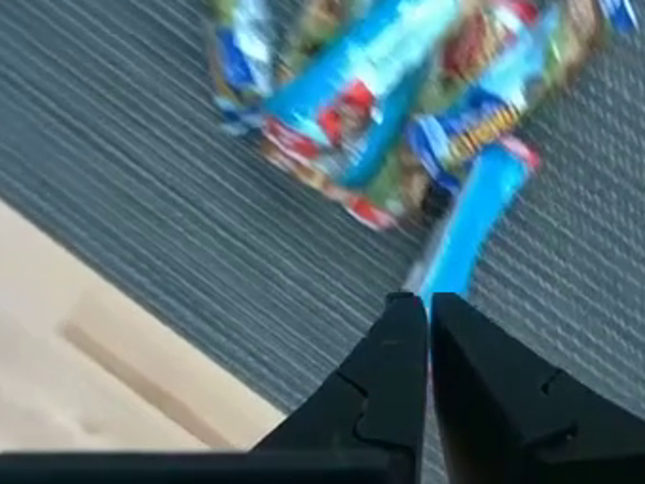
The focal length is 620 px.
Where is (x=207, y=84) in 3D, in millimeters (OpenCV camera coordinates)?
(-60, -83, 330)

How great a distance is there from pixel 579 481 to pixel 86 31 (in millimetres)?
353

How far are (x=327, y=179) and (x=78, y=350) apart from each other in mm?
177

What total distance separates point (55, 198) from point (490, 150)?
0.237 metres

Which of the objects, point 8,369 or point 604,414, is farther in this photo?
point 8,369

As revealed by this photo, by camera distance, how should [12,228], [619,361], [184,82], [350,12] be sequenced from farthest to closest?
[12,228]
[184,82]
[619,361]
[350,12]

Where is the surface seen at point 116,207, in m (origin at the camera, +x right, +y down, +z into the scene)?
(-0.111, -0.019, 0.349)

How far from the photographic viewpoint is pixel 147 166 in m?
0.342

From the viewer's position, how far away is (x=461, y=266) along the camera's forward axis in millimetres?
286

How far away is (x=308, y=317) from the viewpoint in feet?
1.099

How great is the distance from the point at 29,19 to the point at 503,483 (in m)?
0.363

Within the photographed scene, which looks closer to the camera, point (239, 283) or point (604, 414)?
point (604, 414)

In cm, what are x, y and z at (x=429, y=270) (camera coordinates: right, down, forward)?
(5.1, 1.3, 29.1)

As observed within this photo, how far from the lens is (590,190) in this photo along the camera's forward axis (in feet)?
0.979

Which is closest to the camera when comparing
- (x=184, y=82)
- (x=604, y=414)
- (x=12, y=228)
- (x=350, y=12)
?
(x=604, y=414)

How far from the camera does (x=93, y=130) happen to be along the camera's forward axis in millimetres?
346

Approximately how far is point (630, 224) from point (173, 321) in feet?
0.810

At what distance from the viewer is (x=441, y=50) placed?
275mm

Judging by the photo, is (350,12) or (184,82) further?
(184,82)

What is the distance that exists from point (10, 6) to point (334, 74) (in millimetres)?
198

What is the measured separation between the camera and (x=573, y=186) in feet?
0.983

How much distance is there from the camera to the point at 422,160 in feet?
0.884

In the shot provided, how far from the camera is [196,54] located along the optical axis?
1.080 feet
